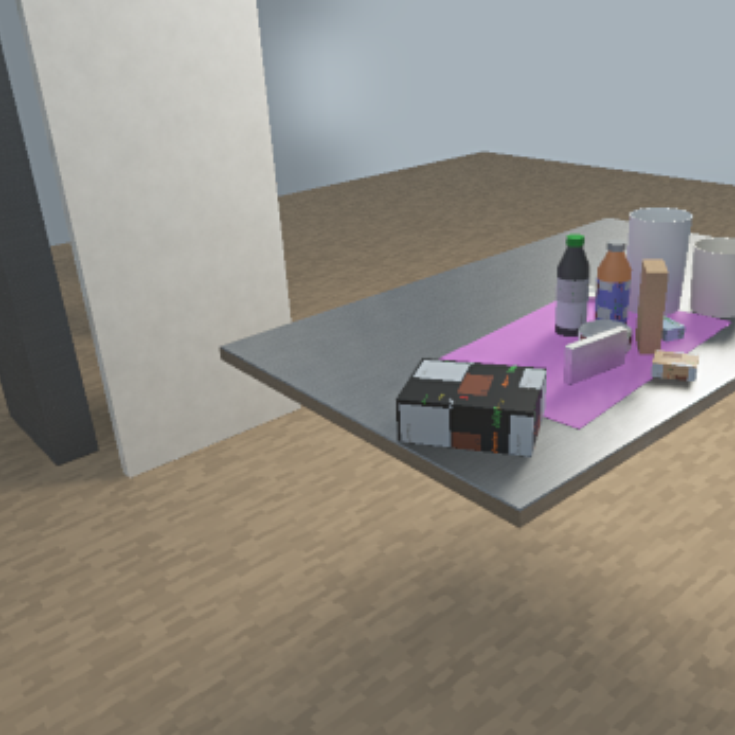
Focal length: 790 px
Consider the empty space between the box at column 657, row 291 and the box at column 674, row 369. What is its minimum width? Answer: 3.5 centimeters
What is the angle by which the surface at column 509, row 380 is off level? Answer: 0 deg
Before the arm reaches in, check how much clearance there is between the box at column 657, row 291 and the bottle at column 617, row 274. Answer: 3.0 centimeters
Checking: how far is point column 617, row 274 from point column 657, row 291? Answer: 10.1 centimeters
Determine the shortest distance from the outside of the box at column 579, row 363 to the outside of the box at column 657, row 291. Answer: 4.6 centimeters
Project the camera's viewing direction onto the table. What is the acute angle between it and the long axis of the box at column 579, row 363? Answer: 59 deg
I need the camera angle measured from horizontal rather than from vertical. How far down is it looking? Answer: 25 deg
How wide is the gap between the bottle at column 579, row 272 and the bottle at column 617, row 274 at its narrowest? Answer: 1.6 centimeters
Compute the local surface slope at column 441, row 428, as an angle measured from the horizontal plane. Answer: 90 deg
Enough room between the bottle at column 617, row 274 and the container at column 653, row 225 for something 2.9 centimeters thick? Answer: yes
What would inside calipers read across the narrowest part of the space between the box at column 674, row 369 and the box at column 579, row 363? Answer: 4.3 centimeters
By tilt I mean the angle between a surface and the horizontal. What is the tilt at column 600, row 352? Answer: 89 deg
